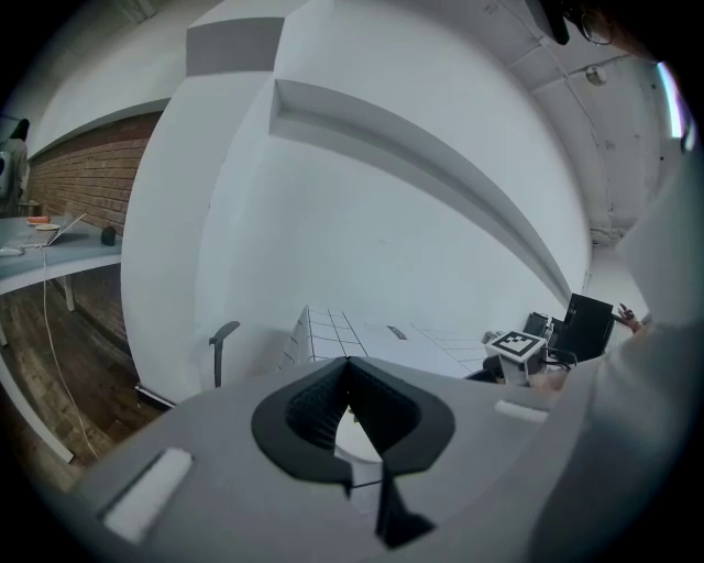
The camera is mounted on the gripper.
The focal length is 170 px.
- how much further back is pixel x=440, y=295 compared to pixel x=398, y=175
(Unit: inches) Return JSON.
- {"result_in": 6.1}
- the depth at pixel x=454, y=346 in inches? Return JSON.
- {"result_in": 19.8}
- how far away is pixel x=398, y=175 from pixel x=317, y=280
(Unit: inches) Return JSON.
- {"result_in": 21.0}
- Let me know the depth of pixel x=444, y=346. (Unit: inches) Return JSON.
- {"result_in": 19.0}
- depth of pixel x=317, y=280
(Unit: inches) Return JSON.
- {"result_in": 24.5}
